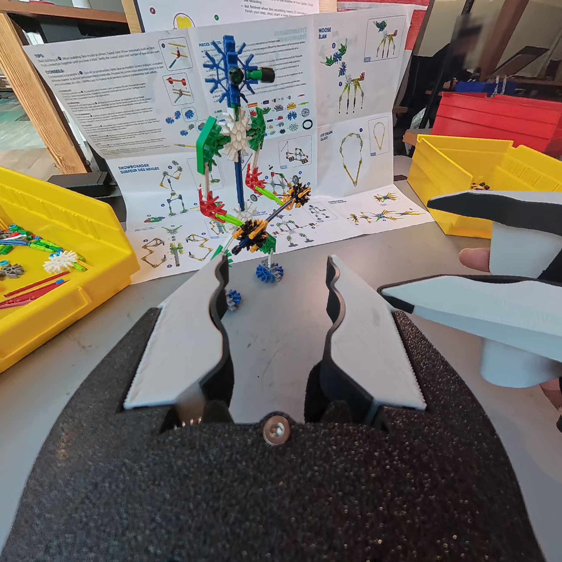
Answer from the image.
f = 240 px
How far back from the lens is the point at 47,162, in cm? 243.9 centimeters
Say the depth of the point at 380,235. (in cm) 41.8 centimeters
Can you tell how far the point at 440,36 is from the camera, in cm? 333.4 centimeters
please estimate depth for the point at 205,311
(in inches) 3.6 inches
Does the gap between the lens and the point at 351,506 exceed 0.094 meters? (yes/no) No
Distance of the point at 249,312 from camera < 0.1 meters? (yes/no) No
